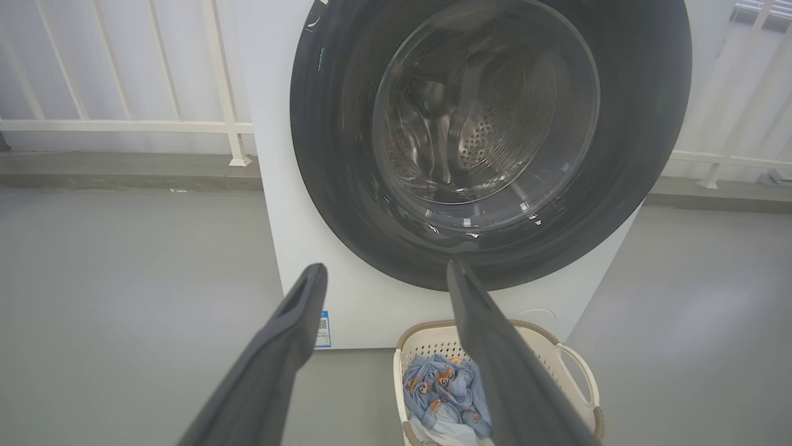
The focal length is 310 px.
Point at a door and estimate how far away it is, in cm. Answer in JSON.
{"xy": [335, 186], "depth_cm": 38.3}
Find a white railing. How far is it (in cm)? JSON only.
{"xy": [124, 126], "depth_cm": 101.2}
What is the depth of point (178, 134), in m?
1.108
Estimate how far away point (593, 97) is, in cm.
36.8
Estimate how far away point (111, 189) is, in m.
1.076
